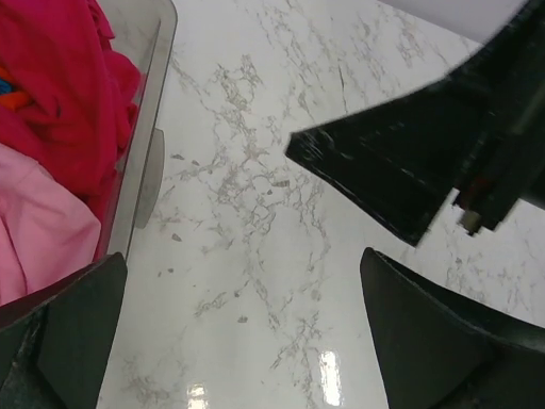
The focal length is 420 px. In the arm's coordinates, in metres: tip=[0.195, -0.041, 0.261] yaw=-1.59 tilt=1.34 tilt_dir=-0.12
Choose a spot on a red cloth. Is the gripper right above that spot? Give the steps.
Red cloth: at (37, 22)
Going straight down, the gripper lands at: (129, 347)
Gap right in the image ~ -0.108 m
Gap up in the image ~ 0.202 m
Image right, in the arm's axes = (cos(yaw), sin(yaw)) = (cos(-1.59), sin(-1.59)) = (-0.019, -1.000)
Image up, in the arm's axes = (-sin(yaw), cos(yaw)) = (1.000, -0.019)
Move = gap right * image right + gap up * image up = -0.108 * (-0.019, -1.000) + 0.202 * (1.000, -0.019) = (0.204, 0.104) m
Goal = tip + move = (0.195, -0.041) + (0.204, 0.104) = (0.399, 0.063) m
Distance to move = sqrt(0.204**2 + 0.104**2) = 0.229 m
Lined up (within 0.02 m)? 0.229 >= 0.02, so no
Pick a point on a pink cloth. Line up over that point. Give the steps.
Pink cloth: at (9, 232)
Going straight down, the gripper lands at: (129, 347)
Gap right in the image ~ -0.105 m
Gap up in the image ~ 0.073 m
Image right, in the arm's axes = (cos(yaw), sin(yaw)) = (cos(-1.59), sin(-1.59)) = (-0.019, -1.000)
Image up, in the arm's axes = (-sin(yaw), cos(yaw)) = (1.000, -0.019)
Move = gap right * image right + gap up * image up = -0.105 * (-0.019, -1.000) + 0.073 * (1.000, -0.019) = (0.075, 0.104) m
Goal = tip + move = (0.195, -0.041) + (0.075, 0.104) = (0.270, 0.063) m
Distance to move = sqrt(0.075**2 + 0.104**2) = 0.128 m
Lined up before moving (within 0.02 m)? 0.128 >= 0.02, so no
